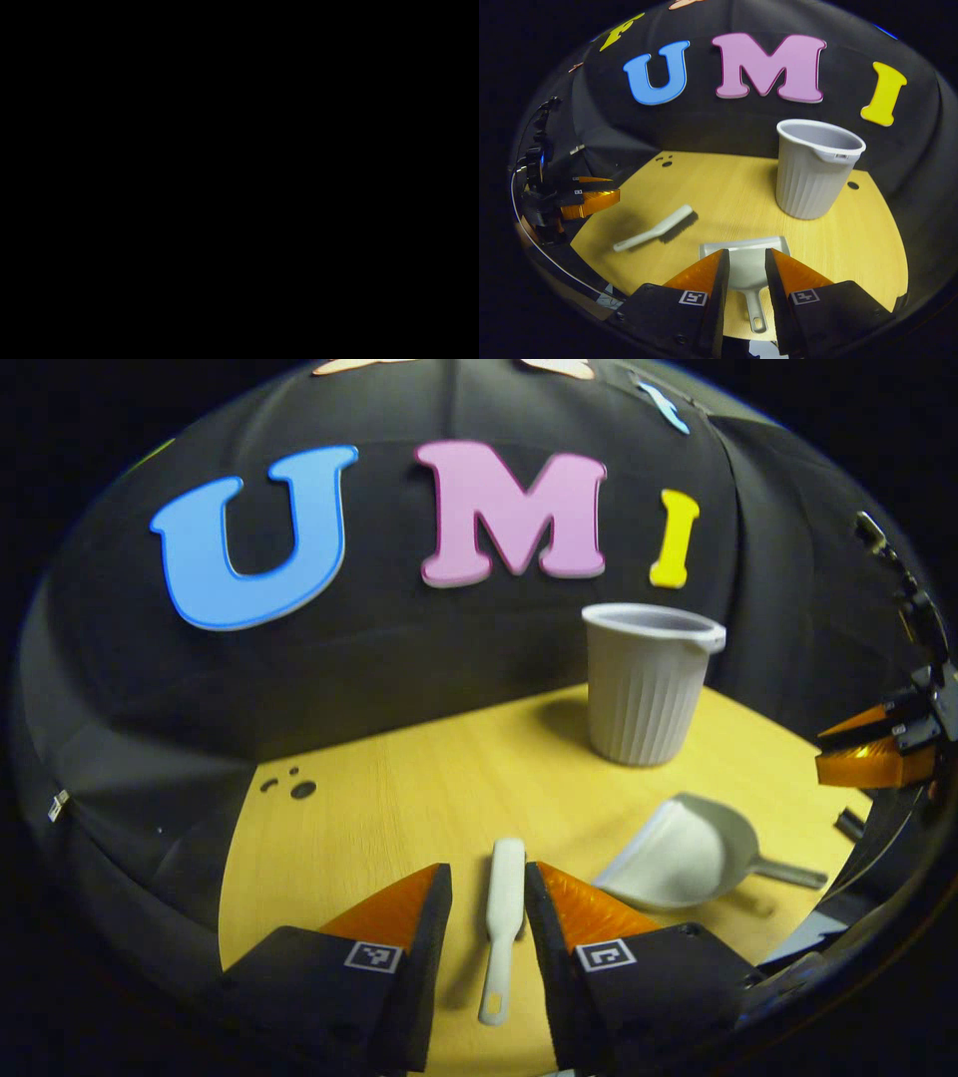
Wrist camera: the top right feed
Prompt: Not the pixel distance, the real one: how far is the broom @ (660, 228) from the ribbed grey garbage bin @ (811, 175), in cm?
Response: 39.7

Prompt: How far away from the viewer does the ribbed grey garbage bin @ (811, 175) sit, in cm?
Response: 30.2

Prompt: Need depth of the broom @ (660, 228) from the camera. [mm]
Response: 384

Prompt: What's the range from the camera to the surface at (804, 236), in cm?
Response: 36.4

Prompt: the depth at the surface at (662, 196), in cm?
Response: 57.6

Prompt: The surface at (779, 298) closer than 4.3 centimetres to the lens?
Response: No

